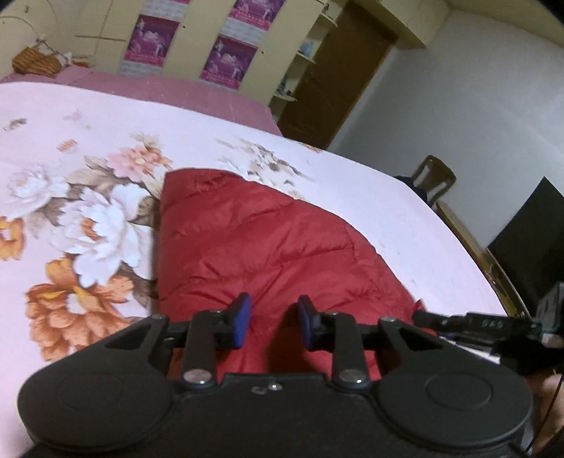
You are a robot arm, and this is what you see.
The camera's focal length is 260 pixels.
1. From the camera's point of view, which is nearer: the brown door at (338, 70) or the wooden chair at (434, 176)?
The wooden chair
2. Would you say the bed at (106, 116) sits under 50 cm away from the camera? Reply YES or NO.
YES
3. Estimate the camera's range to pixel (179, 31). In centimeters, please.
157.6 cm
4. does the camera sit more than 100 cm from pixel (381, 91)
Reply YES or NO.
YES
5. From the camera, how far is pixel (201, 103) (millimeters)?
1338 mm
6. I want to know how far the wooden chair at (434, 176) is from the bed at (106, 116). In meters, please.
2.399 m
